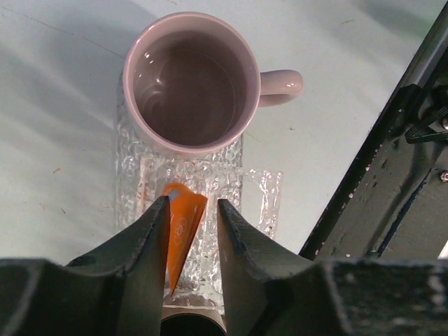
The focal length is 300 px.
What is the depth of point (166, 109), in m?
0.274
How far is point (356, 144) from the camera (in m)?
0.303
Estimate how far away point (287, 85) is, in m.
0.213
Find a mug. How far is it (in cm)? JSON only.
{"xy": [197, 87], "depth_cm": 27.0}
